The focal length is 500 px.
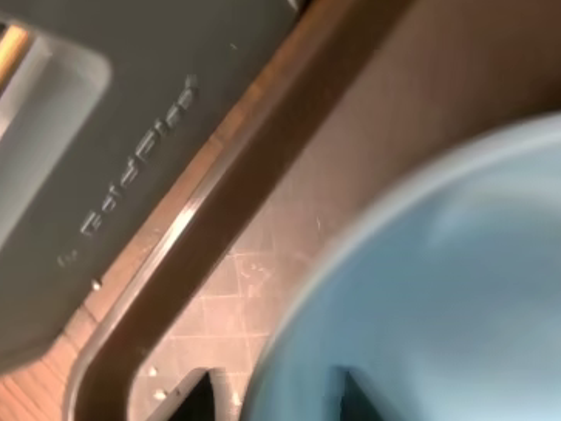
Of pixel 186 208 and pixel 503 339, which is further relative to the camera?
pixel 186 208

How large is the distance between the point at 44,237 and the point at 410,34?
10.5 cm

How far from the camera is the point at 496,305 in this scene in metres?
0.11

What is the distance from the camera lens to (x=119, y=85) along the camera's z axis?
0.10 m

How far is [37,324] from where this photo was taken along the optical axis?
15.0 cm

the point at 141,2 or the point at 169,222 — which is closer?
the point at 141,2

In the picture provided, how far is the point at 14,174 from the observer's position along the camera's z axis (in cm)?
9.4

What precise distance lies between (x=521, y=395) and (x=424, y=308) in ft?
0.10

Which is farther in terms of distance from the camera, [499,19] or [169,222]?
[169,222]

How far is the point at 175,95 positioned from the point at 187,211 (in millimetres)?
42

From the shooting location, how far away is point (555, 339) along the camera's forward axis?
108 mm

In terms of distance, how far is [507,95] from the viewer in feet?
0.42

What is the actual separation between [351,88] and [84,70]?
7.5cm

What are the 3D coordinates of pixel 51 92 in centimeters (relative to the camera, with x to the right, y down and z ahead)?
(-3.9, -2.0, 8.5)

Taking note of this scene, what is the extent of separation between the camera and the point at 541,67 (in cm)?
12.7

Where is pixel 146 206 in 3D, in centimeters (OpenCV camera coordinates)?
(-3.9, -0.1, 14.5)

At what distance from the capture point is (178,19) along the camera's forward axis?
0.311 feet
